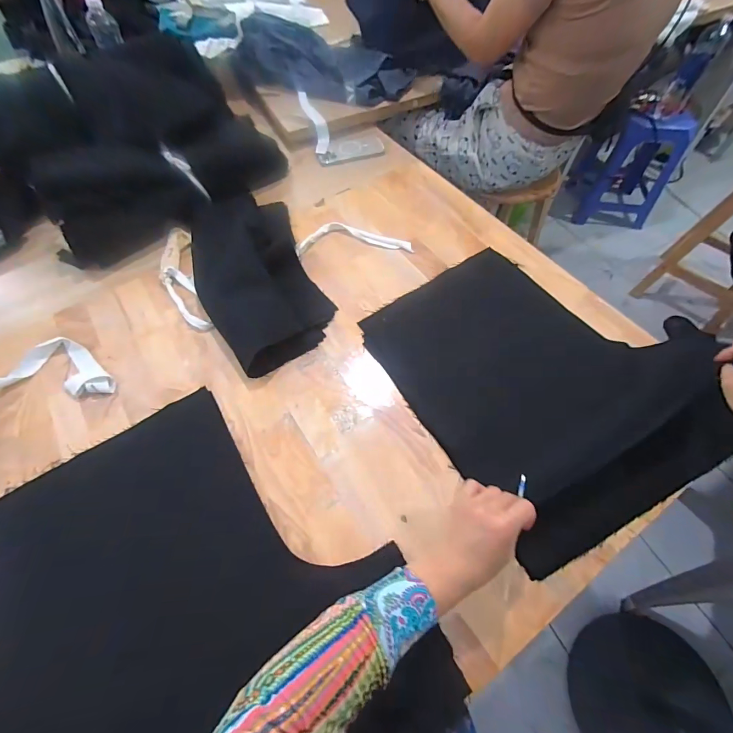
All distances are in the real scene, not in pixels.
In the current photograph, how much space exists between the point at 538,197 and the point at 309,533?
1.064 meters

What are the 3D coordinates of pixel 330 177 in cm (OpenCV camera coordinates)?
(-8.3, -43.7, 83.7)

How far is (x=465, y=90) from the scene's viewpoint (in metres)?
0.947

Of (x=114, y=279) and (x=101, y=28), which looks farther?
(x=101, y=28)

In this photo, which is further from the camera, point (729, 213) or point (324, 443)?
point (729, 213)

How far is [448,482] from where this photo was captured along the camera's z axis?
0.481 meters

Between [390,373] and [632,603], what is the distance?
3.371 feet

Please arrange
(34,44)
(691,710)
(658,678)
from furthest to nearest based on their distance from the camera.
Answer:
1. (34,44)
2. (658,678)
3. (691,710)

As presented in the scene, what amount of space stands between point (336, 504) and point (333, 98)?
0.969 metres

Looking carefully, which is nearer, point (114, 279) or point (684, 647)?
point (114, 279)

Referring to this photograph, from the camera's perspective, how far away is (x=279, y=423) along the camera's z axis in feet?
1.751

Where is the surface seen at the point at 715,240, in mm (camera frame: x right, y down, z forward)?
(1328, -481, 1364)

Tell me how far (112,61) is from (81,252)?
35.2cm

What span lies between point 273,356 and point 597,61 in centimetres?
80.5

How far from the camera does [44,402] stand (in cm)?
55.0

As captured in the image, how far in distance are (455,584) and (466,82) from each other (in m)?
1.145

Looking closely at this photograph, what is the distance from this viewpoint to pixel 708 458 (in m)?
0.471

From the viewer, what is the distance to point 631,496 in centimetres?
45.5

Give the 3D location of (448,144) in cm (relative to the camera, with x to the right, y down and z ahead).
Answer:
(21.9, -59.3, 96.3)

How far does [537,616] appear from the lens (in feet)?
1.314

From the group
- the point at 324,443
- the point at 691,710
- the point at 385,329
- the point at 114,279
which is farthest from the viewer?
the point at 691,710

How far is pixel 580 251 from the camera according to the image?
1724mm

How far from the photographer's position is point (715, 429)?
1.528ft
